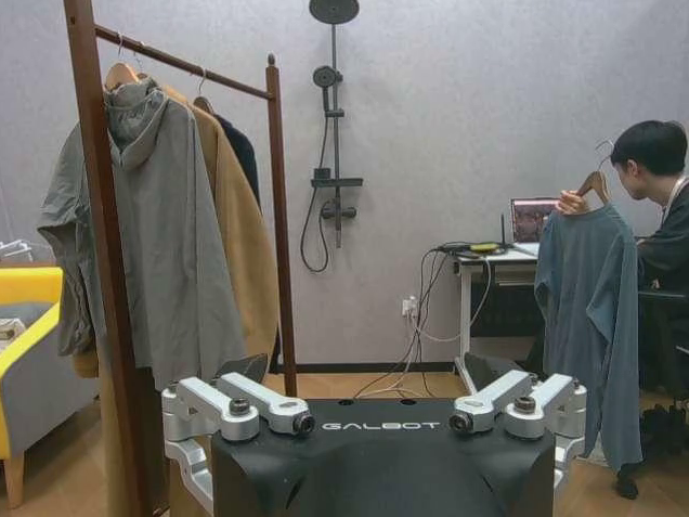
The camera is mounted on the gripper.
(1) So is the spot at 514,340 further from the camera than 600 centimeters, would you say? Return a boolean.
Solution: false
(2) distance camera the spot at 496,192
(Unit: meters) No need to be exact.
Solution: approximately 2.35 meters
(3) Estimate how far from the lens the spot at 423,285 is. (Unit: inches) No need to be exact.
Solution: approximately 96 inches
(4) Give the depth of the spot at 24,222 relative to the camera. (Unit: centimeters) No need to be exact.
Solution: approximately 247 centimeters
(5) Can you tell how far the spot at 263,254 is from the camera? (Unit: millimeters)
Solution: approximately 1002 millimeters
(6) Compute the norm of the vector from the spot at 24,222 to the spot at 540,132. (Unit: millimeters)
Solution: approximately 2960 millimeters
